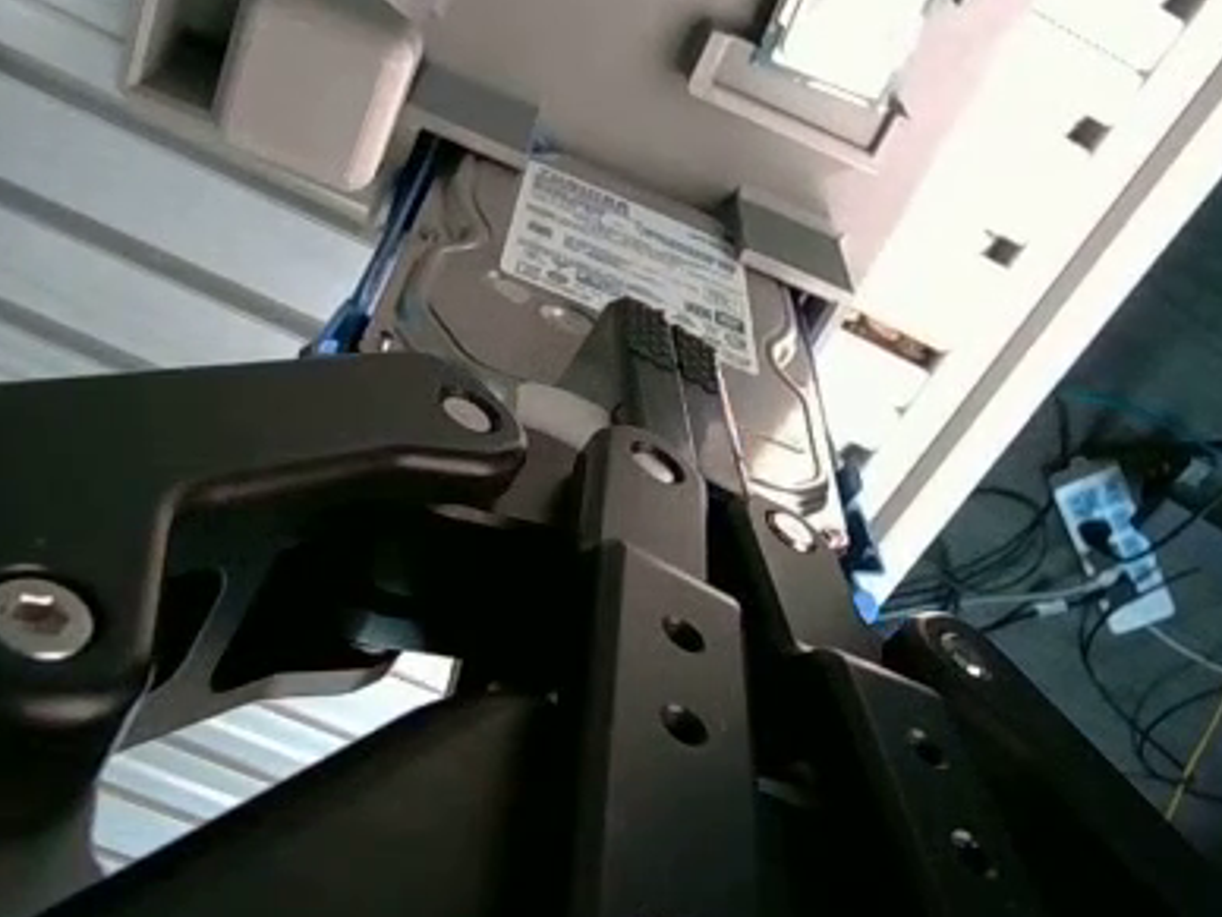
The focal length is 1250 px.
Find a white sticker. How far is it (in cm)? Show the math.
Position in the image: (587, 244)
Opposite edges: (516, 216), (749, 311)
Span in the image = √((749 − 516)² + (311 − 216)²) = 252 px
True span ≈ 6.1 cm
Depth = focal length × true span ÷ span in the image = 1250 × 6.1 ÷ 252 = 30.3 cm
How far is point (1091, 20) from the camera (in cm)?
33.5
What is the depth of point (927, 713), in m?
0.098
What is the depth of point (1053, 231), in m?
0.367
